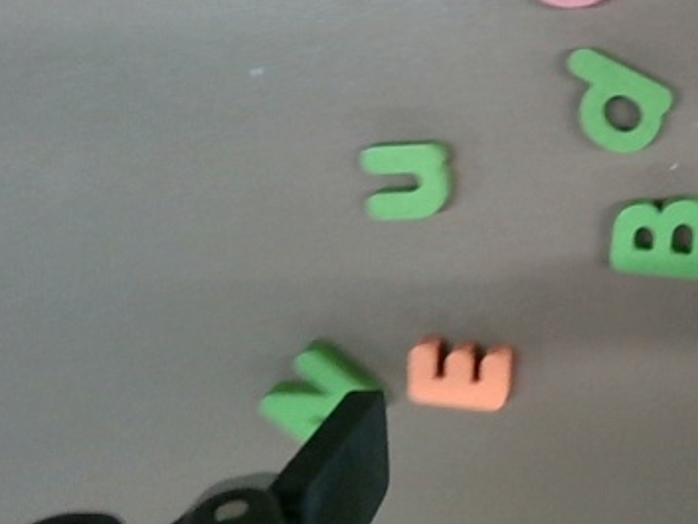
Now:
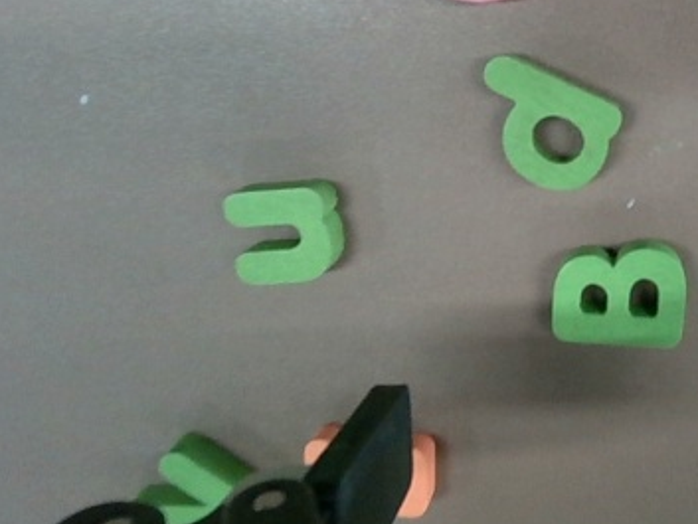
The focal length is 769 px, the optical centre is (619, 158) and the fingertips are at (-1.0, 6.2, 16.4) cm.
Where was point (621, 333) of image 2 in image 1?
[663, 266]
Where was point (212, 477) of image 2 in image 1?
[336, 372]
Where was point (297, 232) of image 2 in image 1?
[416, 179]
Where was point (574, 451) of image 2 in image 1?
[621, 362]
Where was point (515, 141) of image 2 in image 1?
[589, 114]
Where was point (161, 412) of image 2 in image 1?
[296, 321]
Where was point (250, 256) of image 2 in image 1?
[378, 197]
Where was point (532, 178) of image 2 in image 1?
[601, 143]
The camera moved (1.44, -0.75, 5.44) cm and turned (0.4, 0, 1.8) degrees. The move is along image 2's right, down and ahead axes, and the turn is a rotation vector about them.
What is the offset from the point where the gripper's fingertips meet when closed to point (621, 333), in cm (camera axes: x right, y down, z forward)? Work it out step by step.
In image 1: (663, 266)
Lens distortion: small
Without the rotation = (663, 266) rotated by (-0.4, 0, -1.8) degrees = (667, 270)
Disparity in y = 270 - 333 = -63 px
Pixels from centre = 270 - 158 = 112 px
Depth = (focal length × move down - pixels from centre × move ahead) / disparity = (769 × (-0.75) - 112 × 5.44) / (-63) = (-576.75 - 609.28) / (-63) = -1186.03 / (-63) = 18.8 cm
Right of the camera = (x - centre x) × depth / focal length = (621 - 619) × 18.8 / 769 = 0.0 cm
Down from the camera = (y - centre y) × depth / focal length = (333 - 158) × 18.8 / 769 = 4.3 cm
From the fingertips = (right, down, depth) - fingertips = (0.0, 4.3, 18.8) - (-1.0, 6.2, 16.4) = (1.0, -1.9, 2.4) cm
Is that point where the fingertips would close? no
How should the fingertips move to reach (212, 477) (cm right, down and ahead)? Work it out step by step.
In image 1: (336, 372)
Lens distortion: small
Without the rotation = (336, 372) rotated by (-0.4, 0, -1.8) degrees = (342, 387)
Disparity in x = 342 - 212 = 130 px
Pixels from centre = 342 - 619 = -277 px
Depth = (focal length × move right - pixels from centre × move ahead) / disparity = (769 × 1.44 - (-277) × 5.44) / 130 = (1107.36 - (-1506.88)) / 130 = 2614.24 / 130 = 20.1 cm
Right of the camera ≈ -10.7 cm
Down from the camera ≈ 8.5 cm
From the fingertips = (right, down, depth) - fingertips = (-10.7, 8.5, 20.1) - (-1.0, 6.2, 16.4) = (-9.7, 2.3, 3.7) cm
Is that point where the fingertips would close? no
